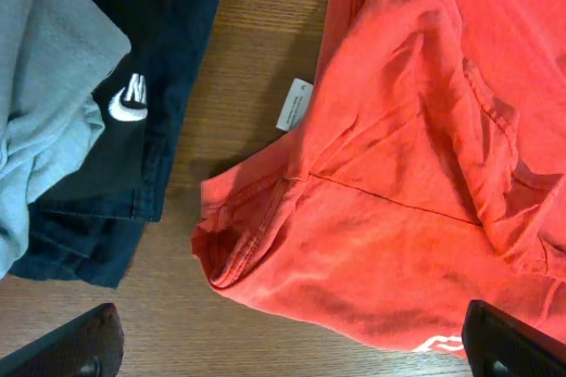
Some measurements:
Prompt: Compute the left/right, up/down and forward/back components of the move to the grey garment at column 35, row 49, in the hand frame.
A: right 98mm / up 64mm / forward 73mm B: right 98mm / down 64mm / forward 73mm C: left 98mm / down 64mm / forward 73mm D: left 98mm / up 64mm / forward 73mm
Response: D: left 98mm / up 64mm / forward 73mm

Prompt: Compute the left/right, up/down and forward/back components of the move to the white tag, in the hand frame.
A: right 1mm / up 24mm / forward 157mm B: right 1mm / down 24mm / forward 157mm
Response: A: right 1mm / up 24mm / forward 157mm

Prompt: Compute the left/right, up/down and forward/back components of the move to the white swoosh at column 126, row 114, in the hand frame.
A: left 84mm / up 31mm / forward 105mm B: right 84mm / down 31mm / forward 105mm C: right 84mm / up 31mm / forward 105mm D: left 84mm / down 31mm / forward 105mm
Response: A: left 84mm / up 31mm / forward 105mm

Prompt: What's the approach distance from the fingertips to the T-shirt at column 444, row 193?
A: 138mm B: 70mm
Response: A: 138mm

Prompt: Relative to where the hand is now, is the T-shirt at column 444, row 193 left or right?
A: right B: left
Response: A: right

